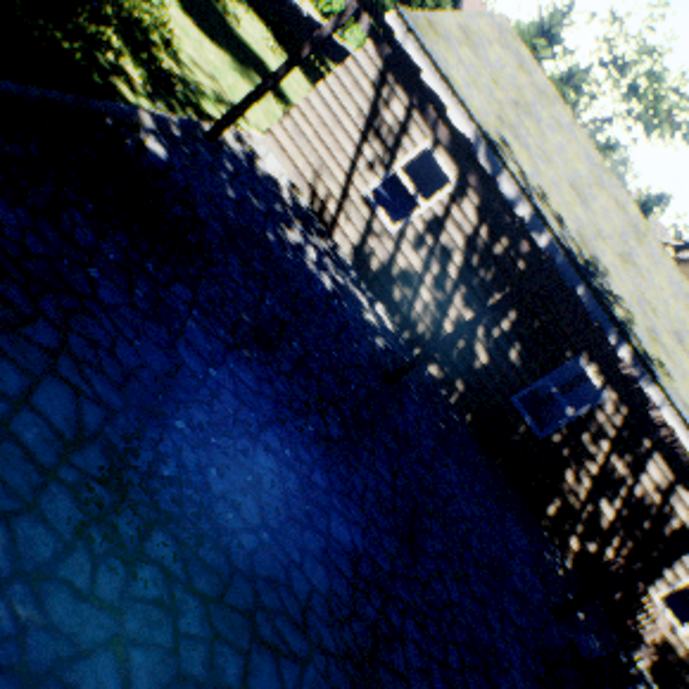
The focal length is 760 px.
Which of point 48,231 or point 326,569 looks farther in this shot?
point 326,569

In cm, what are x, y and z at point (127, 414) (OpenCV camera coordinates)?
(-173, 57, 604)

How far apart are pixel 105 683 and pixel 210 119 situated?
34.0 feet

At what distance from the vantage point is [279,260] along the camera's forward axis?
453 inches

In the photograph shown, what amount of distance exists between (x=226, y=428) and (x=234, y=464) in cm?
42

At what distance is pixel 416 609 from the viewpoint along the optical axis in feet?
27.1

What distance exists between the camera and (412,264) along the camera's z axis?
14988 millimetres

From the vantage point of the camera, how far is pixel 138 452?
19.0ft

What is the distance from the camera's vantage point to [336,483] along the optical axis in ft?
27.9

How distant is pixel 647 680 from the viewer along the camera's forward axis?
1505 centimetres

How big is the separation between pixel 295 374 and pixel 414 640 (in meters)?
3.42

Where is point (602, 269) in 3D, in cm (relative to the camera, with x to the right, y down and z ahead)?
(536, -154, 1587)

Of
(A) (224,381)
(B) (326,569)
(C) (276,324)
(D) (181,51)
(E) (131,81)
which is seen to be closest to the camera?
(B) (326,569)

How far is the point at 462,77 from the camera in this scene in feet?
49.7

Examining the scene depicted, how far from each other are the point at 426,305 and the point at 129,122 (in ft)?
23.4

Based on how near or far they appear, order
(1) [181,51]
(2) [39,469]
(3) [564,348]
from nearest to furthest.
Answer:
1. (2) [39,469]
2. (1) [181,51]
3. (3) [564,348]

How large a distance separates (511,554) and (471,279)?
5297 millimetres

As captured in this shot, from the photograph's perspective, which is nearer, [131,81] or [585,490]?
[131,81]

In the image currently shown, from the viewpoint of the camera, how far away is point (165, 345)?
719cm

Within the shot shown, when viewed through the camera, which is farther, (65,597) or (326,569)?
(326,569)

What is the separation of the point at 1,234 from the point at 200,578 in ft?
10.3

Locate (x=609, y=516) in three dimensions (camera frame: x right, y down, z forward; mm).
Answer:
(5308, 3466, 15086)

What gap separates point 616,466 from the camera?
585 inches
